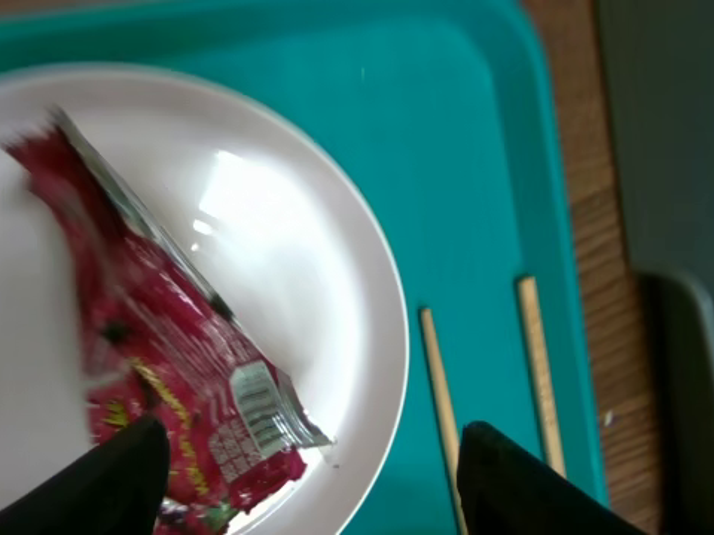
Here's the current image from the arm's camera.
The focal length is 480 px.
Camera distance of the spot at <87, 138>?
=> Roughly 140 mm
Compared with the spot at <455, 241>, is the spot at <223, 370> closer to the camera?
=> Yep
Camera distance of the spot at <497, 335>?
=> Roughly 221 mm
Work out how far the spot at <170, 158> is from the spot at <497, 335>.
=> Roughly 155 mm
